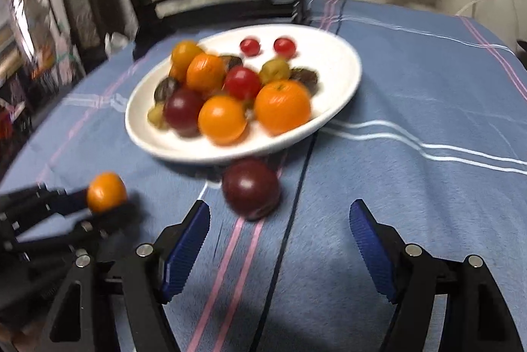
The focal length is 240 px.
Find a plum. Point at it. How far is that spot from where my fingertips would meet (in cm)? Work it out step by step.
Where the fingertips would meet: pixel (282, 206), depth ≈ 12.9 cm
Plum: pixel (251, 189), depth ≈ 13.6 cm
Ahead = object depth - fingertip depth = 13.6 - 12.9 = 0.7 cm
Right of the fingertips ≈ -1.8 cm
Down from the fingertips ≈ -0.9 cm
Straight-line distance = √(ahead² + right² + down²) = √(0.7² + (-1.8)² + (-0.9)²) = 2.1 cm
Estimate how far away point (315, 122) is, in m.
0.16
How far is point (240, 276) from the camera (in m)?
0.13
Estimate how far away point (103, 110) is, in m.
0.28
